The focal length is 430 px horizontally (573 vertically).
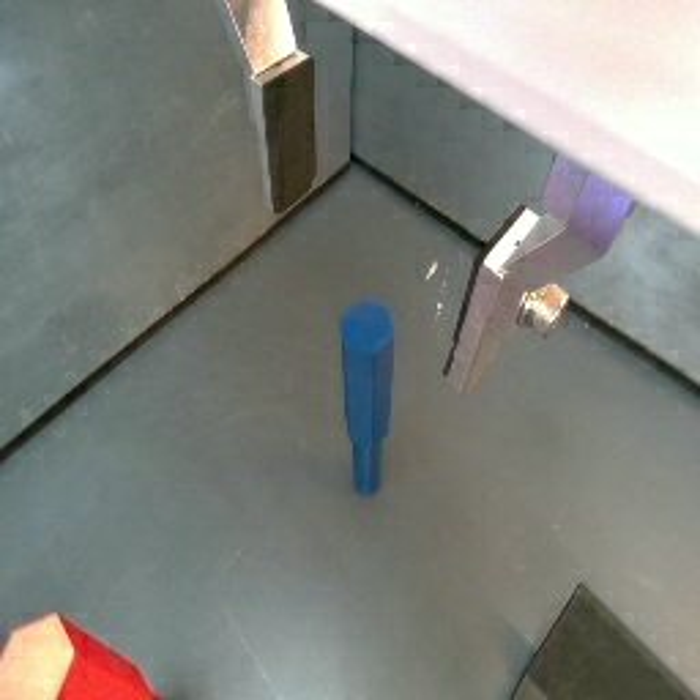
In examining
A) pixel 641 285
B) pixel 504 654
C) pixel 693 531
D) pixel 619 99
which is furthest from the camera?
pixel 641 285

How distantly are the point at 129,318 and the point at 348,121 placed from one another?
9.03 inches

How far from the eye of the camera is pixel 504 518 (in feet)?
0.761

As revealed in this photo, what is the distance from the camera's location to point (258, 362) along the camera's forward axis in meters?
0.293

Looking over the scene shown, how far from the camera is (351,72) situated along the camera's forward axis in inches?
15.35

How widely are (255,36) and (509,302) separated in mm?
83

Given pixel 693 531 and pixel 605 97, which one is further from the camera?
pixel 693 531

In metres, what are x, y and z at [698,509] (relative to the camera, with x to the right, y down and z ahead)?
(0.192, 0.063, 0.228)

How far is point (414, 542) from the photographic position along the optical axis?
0.749ft

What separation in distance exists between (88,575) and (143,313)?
0.438 ft

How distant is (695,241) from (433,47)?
271mm

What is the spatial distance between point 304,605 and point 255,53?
0.613 ft

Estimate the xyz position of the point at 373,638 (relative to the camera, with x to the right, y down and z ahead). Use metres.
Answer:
(0.015, 0.104, 0.207)

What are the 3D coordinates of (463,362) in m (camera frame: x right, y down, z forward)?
(0.036, 0.002, 0.126)

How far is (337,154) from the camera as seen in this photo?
1.265 ft

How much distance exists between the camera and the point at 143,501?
0.810 ft

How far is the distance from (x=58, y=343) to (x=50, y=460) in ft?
0.185

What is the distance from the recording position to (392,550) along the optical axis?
227 millimetres

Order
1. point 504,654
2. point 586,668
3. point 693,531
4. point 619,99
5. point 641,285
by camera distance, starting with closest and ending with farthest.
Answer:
point 619,99
point 586,668
point 504,654
point 693,531
point 641,285

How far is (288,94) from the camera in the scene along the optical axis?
0.114 meters

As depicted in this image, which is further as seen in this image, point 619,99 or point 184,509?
point 184,509

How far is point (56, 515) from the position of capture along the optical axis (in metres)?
0.245

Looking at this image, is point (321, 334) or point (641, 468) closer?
point (641, 468)
